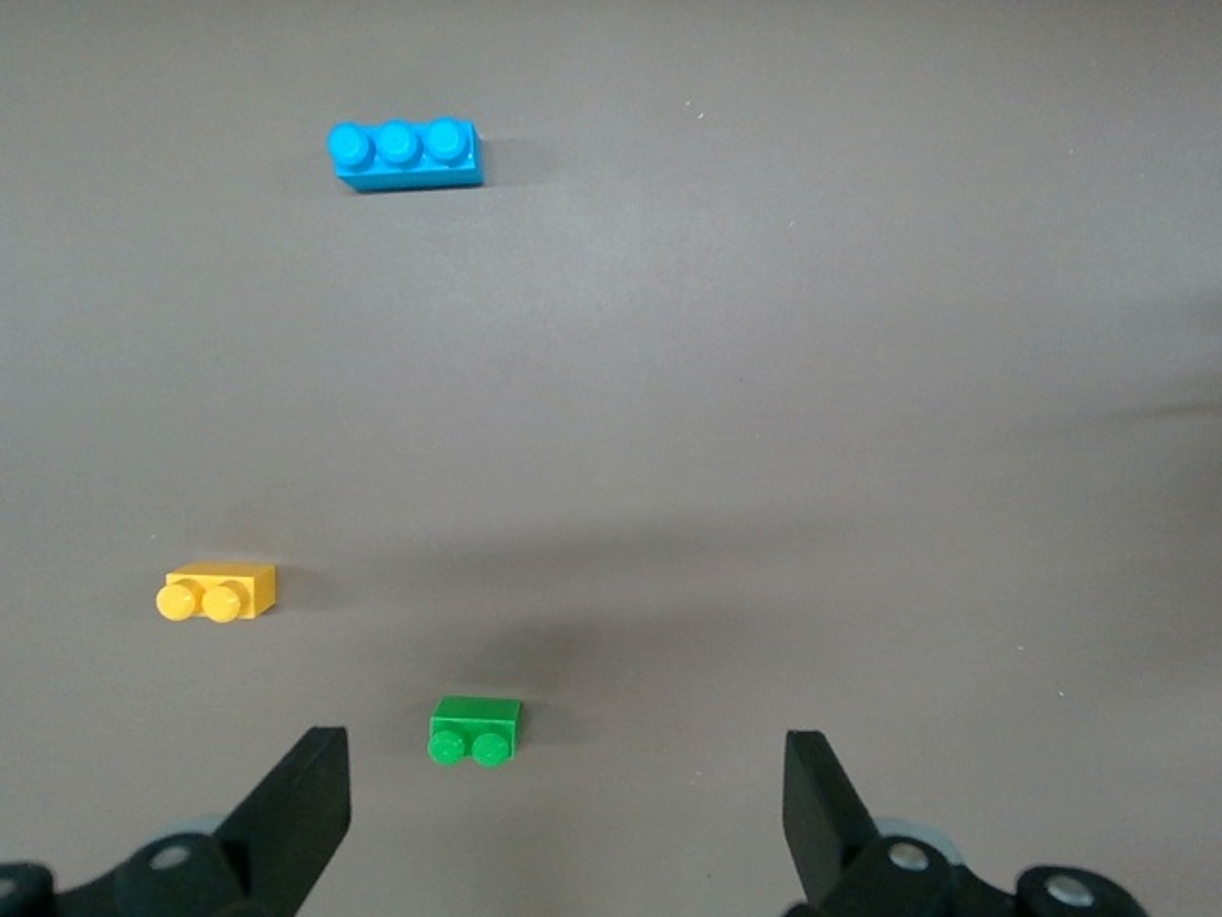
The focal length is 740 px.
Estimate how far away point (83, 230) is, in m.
0.529
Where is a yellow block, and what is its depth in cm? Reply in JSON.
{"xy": [226, 593], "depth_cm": 51.6}
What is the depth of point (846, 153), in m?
0.538
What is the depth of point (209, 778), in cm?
58.5
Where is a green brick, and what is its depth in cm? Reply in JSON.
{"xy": [468, 726], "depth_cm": 54.3}
